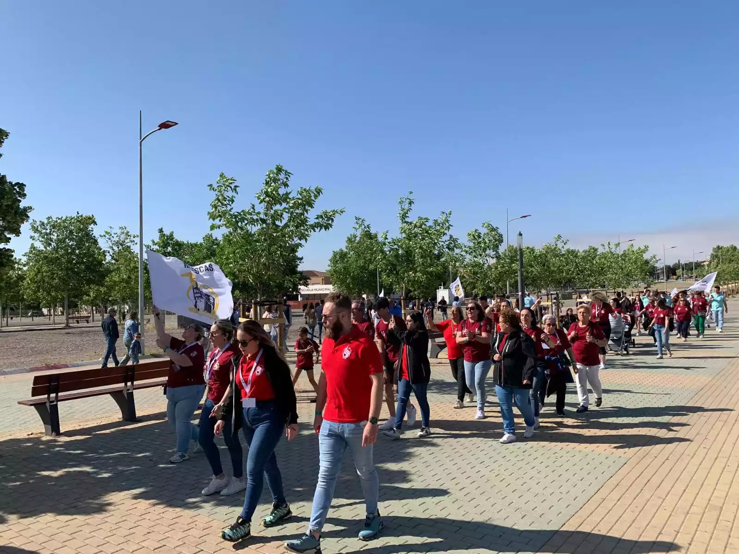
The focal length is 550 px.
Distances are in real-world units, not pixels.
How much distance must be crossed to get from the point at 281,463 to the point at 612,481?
344cm

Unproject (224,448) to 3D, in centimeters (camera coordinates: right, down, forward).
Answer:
(-178, 211, 681)

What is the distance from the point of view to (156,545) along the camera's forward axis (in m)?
4.14

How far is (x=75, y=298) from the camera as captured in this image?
4331 cm

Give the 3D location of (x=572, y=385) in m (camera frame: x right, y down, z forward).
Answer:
(4.08, 2.19, 11.14)

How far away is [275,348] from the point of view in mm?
4758

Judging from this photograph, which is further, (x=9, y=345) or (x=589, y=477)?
(x=9, y=345)

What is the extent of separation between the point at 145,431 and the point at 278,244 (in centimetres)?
483

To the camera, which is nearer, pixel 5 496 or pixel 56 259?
pixel 5 496

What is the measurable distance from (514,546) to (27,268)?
48.7 metres

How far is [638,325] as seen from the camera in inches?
856

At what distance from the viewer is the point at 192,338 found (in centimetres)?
609

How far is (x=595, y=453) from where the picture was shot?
254 inches

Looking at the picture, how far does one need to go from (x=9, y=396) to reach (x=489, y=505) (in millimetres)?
10522

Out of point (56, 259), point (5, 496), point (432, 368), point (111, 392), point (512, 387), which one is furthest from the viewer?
point (56, 259)

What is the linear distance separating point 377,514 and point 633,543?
6.23 feet

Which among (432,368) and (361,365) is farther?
(432,368)

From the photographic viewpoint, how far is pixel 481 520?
14.8 feet

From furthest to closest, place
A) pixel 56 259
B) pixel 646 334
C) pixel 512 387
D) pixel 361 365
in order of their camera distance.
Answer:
pixel 56 259
pixel 646 334
pixel 512 387
pixel 361 365

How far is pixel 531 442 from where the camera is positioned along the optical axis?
6.92 meters

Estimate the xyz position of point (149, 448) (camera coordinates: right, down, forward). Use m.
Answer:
(-2.74, 2.13, 6.90)

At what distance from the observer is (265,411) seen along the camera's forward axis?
4.27 m

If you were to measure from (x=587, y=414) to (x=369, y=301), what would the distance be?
2951 centimetres
